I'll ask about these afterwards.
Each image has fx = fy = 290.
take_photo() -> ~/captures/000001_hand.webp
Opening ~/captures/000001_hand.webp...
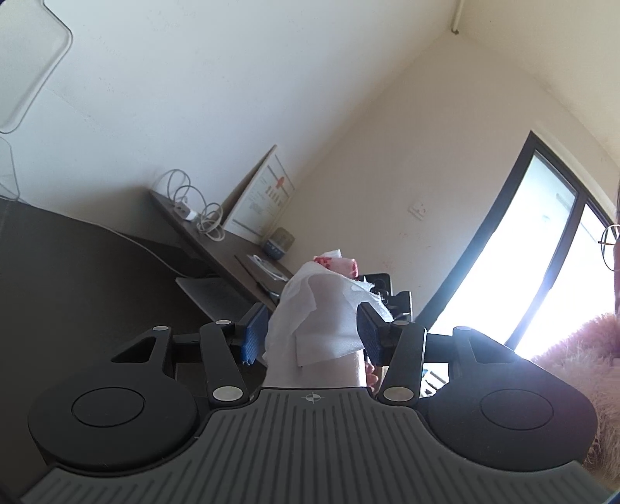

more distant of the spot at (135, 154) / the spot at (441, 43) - The spot at (441, 43).
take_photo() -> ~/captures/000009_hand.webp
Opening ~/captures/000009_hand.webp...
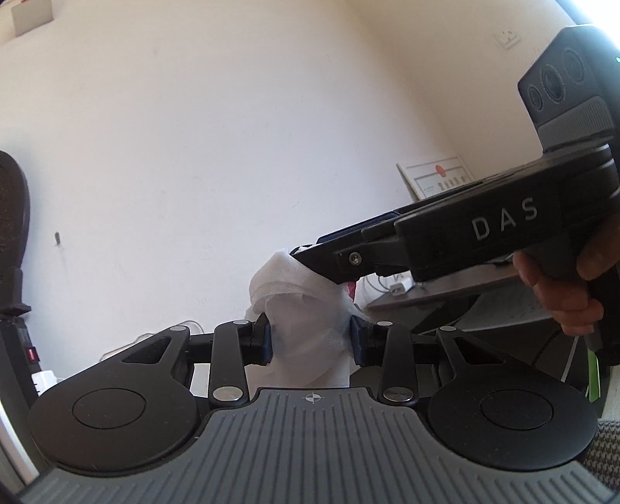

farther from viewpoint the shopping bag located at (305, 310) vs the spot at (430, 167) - The spot at (430, 167).
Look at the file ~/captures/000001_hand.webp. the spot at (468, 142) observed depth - 1.35m.
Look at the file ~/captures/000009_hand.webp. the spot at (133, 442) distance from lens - 0.04m.
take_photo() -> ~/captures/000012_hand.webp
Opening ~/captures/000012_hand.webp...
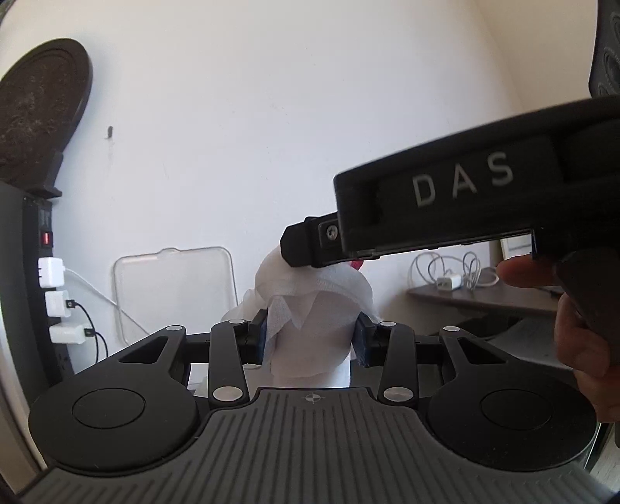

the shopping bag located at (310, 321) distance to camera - 0.12m.
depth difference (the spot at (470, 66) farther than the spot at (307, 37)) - 0.25m.
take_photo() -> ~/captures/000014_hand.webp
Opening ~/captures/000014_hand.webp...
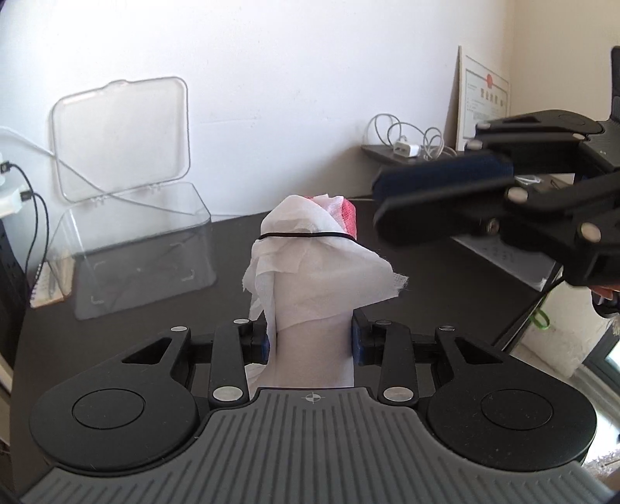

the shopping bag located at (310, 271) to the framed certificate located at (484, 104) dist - 1.03m.
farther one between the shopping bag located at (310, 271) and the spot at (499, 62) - The spot at (499, 62).
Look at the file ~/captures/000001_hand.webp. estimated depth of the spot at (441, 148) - 1.36m.
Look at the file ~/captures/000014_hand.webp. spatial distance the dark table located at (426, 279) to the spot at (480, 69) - 0.80m.
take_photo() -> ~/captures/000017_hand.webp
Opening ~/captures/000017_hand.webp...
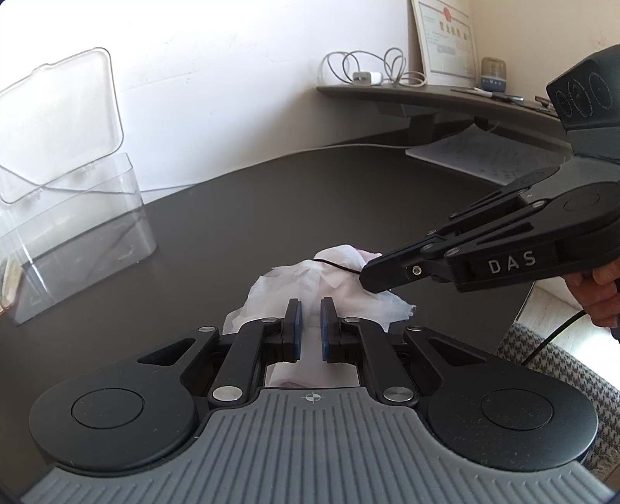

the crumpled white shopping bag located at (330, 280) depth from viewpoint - 0.17m.
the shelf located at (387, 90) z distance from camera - 0.41m.
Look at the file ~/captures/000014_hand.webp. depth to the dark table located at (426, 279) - 0.44m.
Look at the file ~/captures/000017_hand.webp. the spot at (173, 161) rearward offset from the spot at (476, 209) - 0.27m.
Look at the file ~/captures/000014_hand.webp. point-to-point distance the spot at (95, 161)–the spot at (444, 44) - 0.89m.
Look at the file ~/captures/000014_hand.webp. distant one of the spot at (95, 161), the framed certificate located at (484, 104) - The framed certificate located at (484, 104).
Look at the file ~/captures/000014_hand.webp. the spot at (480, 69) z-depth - 0.73m.
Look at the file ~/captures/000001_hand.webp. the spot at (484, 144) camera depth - 1.35m.
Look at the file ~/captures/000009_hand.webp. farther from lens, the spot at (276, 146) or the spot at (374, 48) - The spot at (374, 48).
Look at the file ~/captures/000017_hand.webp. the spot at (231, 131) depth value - 0.48m.
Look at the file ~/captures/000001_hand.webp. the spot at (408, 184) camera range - 1.36m.
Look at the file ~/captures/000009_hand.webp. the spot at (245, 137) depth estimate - 0.75m.
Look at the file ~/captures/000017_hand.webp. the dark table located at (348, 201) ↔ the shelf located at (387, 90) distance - 0.21m.
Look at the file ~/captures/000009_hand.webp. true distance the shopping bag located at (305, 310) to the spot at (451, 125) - 1.36m.
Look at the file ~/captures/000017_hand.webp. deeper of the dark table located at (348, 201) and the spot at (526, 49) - The spot at (526, 49).
